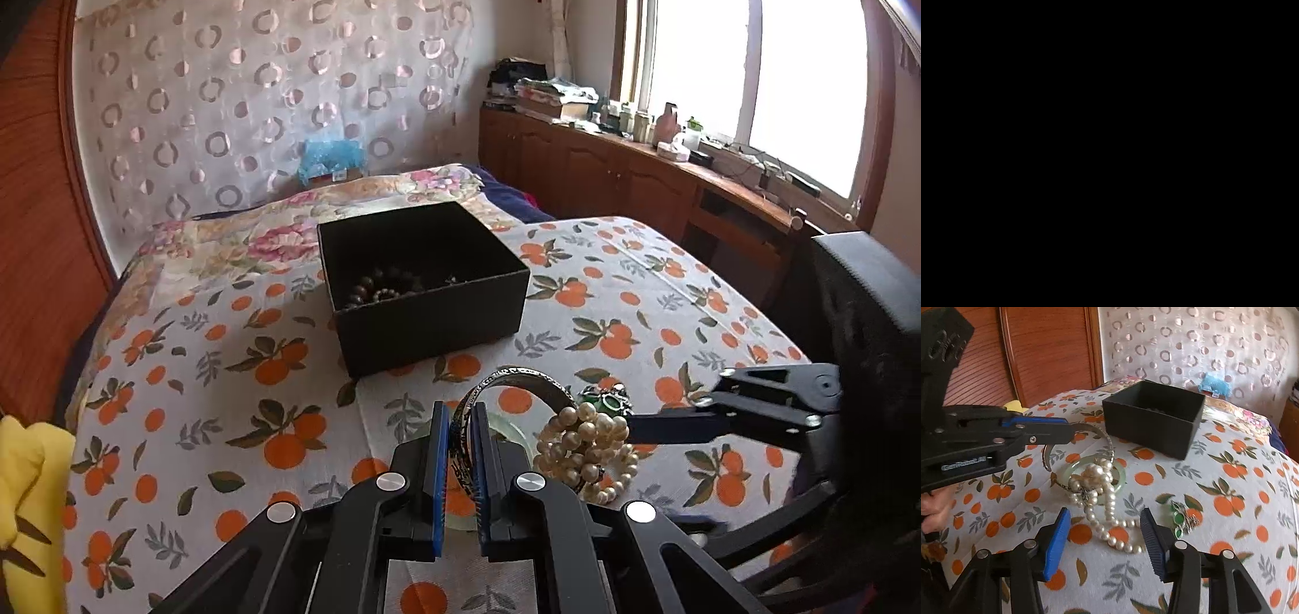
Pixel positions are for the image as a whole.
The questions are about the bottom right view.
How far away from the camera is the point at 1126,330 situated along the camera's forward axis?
1.647m

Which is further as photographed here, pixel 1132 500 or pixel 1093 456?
pixel 1093 456

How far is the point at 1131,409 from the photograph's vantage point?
20.5 centimetres

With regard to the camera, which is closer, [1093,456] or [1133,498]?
[1133,498]

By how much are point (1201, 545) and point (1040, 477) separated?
7.74 inches

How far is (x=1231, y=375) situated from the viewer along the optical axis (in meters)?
1.350

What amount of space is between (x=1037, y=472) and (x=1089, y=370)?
1279mm

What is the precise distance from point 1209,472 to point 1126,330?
222.2cm

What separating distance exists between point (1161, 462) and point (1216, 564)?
15.4 centimetres

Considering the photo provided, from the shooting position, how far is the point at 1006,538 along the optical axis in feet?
0.442

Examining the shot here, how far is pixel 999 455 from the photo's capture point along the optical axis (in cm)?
7.7

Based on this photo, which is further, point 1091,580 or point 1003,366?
point 1003,366

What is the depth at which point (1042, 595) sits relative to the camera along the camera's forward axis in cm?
9.5

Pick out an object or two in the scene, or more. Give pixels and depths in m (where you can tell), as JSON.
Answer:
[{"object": "green brooch", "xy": [1182, 521], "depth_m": 0.138}, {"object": "pale jade bangle", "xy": [1119, 475]}, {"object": "wooden panel", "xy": [1052, 342], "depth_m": 0.829}, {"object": "pearl necklace", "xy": [1098, 478]}, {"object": "silver bangle", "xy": [1106, 440]}]

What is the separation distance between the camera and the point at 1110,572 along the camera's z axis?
11.2 cm

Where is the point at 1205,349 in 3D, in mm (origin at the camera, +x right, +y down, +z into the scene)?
(1073, -1275, 1346)

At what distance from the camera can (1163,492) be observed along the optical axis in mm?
170

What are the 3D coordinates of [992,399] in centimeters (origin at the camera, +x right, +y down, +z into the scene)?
(-61.5, -33.4, 68.7)
